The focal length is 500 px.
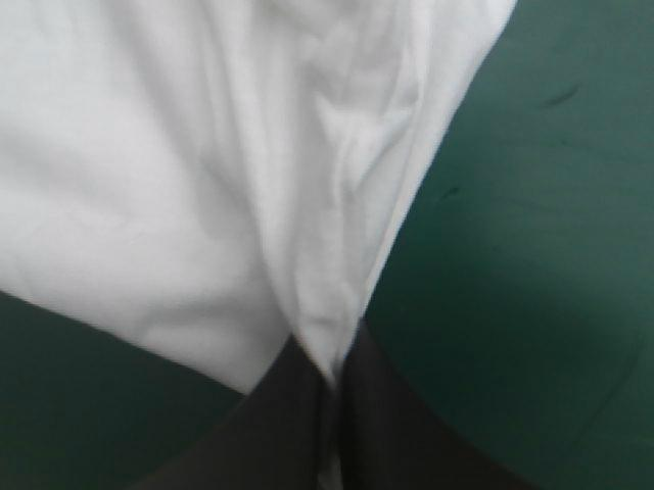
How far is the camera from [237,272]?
125 millimetres

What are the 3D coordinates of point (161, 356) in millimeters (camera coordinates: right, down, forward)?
(-43, 36, 134)

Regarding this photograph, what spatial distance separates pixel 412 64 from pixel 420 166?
23 millimetres

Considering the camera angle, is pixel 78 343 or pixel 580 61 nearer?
pixel 580 61

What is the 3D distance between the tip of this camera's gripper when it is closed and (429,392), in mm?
27

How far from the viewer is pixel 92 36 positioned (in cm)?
12.7

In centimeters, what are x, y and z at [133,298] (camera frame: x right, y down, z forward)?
(-4.8, 1.9, 12.8)

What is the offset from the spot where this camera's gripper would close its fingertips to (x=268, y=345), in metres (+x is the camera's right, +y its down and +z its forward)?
(-0.016, -0.001, 0.006)

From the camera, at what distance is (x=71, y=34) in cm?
12.7

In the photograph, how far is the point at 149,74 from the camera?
0.126 m

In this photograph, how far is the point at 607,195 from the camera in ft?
0.362

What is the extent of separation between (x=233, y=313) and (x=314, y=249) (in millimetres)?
28

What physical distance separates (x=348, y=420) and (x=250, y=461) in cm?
2.7

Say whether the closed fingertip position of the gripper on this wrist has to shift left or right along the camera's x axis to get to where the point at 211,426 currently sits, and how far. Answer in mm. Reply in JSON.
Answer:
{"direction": "left", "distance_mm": 32}

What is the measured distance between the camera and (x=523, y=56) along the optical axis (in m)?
0.109

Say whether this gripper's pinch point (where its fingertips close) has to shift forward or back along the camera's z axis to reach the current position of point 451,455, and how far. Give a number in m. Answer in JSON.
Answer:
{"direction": "back", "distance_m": 0.055}

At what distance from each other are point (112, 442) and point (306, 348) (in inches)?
3.20

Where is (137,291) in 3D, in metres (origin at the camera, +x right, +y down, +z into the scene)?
(-0.047, 0.018, 0.127)

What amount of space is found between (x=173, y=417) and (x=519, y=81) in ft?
0.401

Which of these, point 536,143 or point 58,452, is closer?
point 536,143

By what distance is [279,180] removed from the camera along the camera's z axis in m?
0.121

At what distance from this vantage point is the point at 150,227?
0.423ft

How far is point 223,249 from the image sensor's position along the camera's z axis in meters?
0.127

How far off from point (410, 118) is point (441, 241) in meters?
0.030
